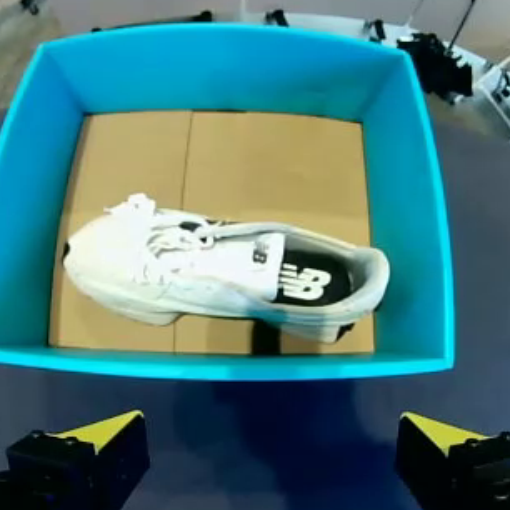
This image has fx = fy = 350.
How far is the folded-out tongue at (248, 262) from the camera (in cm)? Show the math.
Real size ≈ 6.2 cm
Edge pixels: (199, 255), (279, 267)
Apparent size = √((279 − 199)² + (267 − 255)²) = 81 px
Depth = focal length × real size ÷ apparent size = 350 × 6.2 ÷ 81 = 26.8 cm
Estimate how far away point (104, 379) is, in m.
0.330
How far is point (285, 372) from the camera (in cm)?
21.8
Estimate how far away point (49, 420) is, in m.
0.313
